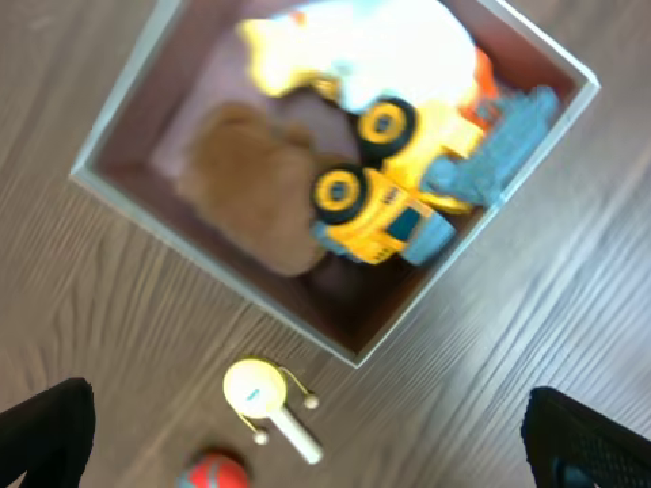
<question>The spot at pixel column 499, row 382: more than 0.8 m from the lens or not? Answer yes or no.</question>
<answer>No</answer>
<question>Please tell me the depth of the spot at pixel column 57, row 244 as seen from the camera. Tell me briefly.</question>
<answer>It's 0.335 m away.</answer>
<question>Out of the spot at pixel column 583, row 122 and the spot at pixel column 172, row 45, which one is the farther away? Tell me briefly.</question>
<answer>the spot at pixel column 583, row 122</answer>
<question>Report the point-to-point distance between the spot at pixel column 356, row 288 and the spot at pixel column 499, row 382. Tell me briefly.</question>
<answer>It comes to 0.138 m.</answer>
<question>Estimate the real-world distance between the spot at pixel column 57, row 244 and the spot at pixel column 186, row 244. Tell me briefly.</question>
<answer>Somewhere around 0.163 m.</answer>
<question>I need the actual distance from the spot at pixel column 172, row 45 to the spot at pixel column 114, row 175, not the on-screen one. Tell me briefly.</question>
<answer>Just about 0.080 m.</answer>
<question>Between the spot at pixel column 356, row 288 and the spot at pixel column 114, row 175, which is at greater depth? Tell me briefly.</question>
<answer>The spot at pixel column 356, row 288.</answer>
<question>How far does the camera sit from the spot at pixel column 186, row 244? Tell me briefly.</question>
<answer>Looks like 0.239 m.</answer>
